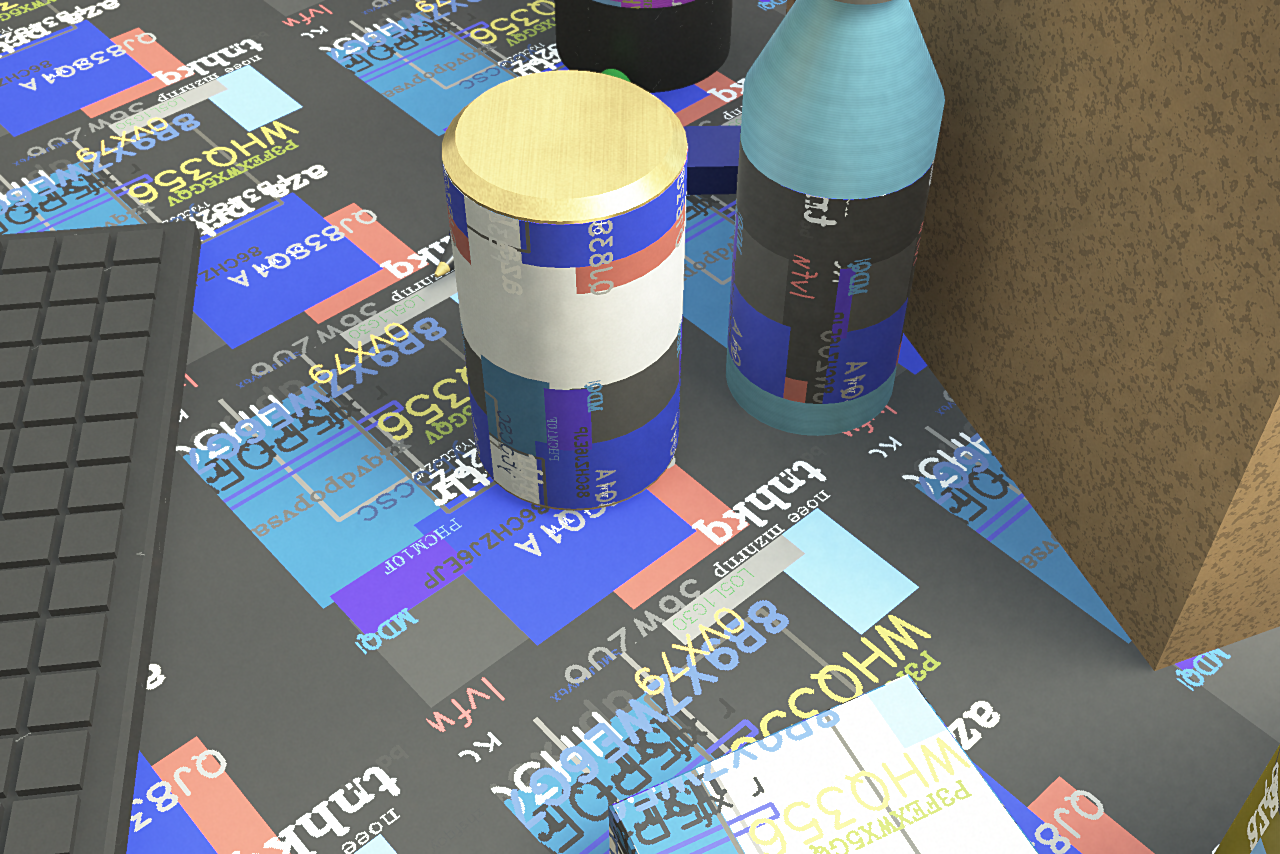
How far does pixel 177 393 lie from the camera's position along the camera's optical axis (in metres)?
0.486

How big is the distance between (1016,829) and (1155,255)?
0.146m

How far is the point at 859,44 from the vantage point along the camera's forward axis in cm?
39.1

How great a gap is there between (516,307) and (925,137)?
0.403 feet

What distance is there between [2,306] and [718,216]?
0.844 ft

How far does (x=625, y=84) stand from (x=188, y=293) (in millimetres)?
195

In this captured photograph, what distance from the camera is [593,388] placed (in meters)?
0.419

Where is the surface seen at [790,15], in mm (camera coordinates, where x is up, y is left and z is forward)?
(113, -41, 404)

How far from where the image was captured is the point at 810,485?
47.0 cm

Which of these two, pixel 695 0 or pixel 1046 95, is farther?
pixel 695 0

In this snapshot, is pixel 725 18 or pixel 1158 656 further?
pixel 725 18

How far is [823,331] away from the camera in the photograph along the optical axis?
1.478ft

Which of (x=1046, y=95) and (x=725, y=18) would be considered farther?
(x=725, y=18)

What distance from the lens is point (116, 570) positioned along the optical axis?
0.428 meters

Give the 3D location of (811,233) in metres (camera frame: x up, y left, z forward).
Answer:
(0.056, -0.049, 0.424)

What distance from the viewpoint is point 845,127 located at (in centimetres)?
39.9

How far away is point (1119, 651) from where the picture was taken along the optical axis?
0.426 m
